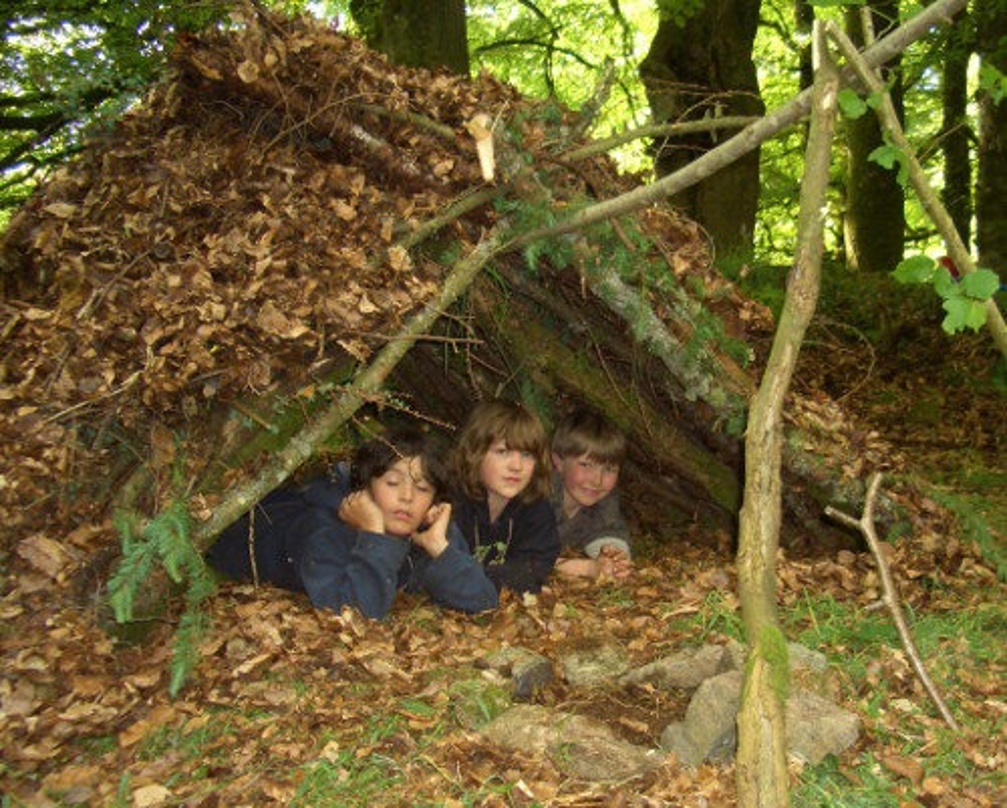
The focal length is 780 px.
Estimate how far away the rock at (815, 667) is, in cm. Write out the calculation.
Endpoints: (788, 643), (835, 699)
True size ≈ 27.5 cm
Size in the image = √((835 - 788)² + (699 - 643)²) = 73 px
Depth = focal length × true size / size in the image = 780 × 27.5 / 73 = 293.8 cm
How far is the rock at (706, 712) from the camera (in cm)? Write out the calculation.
Endpoints: (705, 679), (705, 763)
True size ≈ 28.7 cm
Size in the image = 763 - 679 = 84 px
Depth = focal length × true size / size in the image = 780 × 28.7 / 84 = 266.5 cm
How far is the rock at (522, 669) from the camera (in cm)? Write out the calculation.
Endpoints: (500, 648), (540, 692)
True size ≈ 24.7 cm
Size in the image = √((540 - 500)² + (692 - 648)²) = 59 px
Depth = focal length × true size / size in the image = 780 × 24.7 / 59 = 326.5 cm
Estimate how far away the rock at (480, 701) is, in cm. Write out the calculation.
Endpoints: (449, 700), (512, 701)
True size ≈ 24.3 cm
Size in the image = √((512 - 449)² + (701 - 700)²) = 63 px
Depth = focal length × true size / size in the image = 780 × 24.3 / 63 = 300.9 cm
